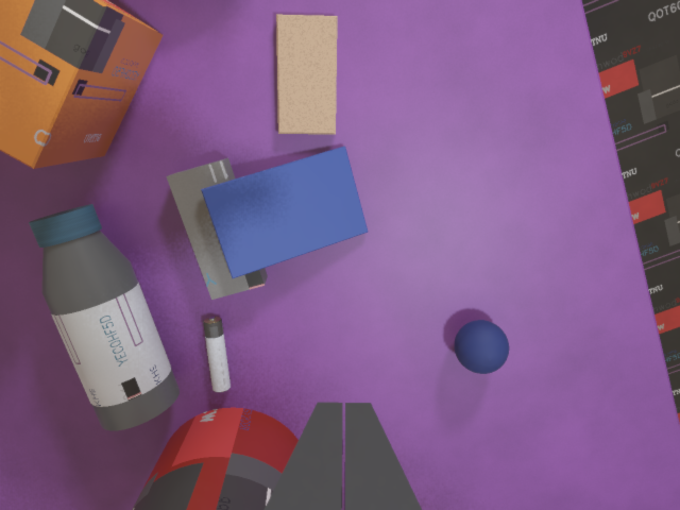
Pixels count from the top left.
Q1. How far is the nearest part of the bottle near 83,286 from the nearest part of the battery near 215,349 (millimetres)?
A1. 18

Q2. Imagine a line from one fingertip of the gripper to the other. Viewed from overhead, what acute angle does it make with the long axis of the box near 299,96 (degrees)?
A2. 89

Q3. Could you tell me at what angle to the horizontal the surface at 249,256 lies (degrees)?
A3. 15

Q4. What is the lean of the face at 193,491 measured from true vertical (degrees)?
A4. 1

